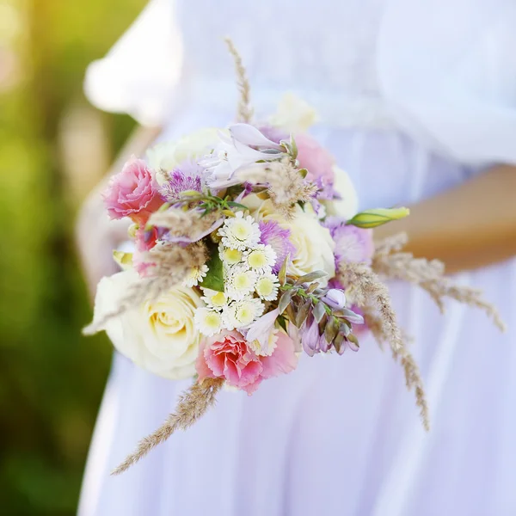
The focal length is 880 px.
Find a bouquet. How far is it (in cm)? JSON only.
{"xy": [250, 261], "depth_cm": 58.1}
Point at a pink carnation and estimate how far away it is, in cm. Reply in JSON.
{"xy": [243, 360], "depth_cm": 59.5}
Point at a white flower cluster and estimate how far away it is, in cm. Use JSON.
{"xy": [239, 279], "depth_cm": 58.1}
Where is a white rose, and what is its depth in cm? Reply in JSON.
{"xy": [152, 327], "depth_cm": 61.8}
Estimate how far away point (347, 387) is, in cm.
82.9
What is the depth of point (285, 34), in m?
0.854
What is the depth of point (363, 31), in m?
0.806
